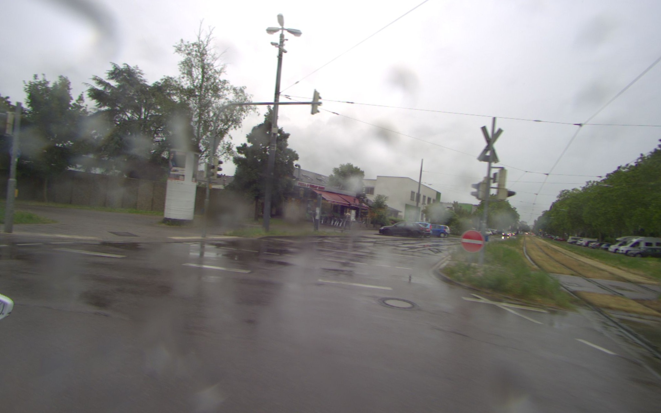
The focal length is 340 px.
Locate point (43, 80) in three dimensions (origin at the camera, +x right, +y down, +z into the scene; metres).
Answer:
(-17.73, -8.02, 20.86)

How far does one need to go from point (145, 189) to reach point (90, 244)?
64.5 feet

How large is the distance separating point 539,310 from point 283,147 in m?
22.0

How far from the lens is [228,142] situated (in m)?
24.6

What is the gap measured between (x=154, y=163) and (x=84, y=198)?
64.9 feet

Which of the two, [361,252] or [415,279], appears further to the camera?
[361,252]

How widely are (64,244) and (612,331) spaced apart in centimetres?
1173

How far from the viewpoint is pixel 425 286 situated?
793cm

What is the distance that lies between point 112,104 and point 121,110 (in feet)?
4.85

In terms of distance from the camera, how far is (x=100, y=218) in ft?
55.1

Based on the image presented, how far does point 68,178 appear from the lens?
23840 millimetres

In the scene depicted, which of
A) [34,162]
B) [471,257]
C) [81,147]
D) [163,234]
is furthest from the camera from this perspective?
[81,147]

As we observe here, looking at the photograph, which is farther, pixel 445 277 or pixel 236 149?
pixel 236 149

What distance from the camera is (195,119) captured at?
2422cm

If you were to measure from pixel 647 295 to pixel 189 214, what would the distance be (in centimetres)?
1895

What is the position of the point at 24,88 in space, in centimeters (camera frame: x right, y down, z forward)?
(-1839, -733, 2036)

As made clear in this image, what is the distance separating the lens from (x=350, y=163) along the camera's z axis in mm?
43650

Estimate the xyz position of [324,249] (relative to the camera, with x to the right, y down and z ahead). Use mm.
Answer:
(-316, 1287, 13717)

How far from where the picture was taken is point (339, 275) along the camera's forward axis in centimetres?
803

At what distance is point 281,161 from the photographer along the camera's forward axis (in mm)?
25665

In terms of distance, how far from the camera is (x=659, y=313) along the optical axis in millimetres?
8015

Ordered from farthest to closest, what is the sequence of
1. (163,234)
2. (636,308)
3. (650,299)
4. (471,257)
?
(471,257) → (163,234) → (650,299) → (636,308)

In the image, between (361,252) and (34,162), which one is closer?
(361,252)
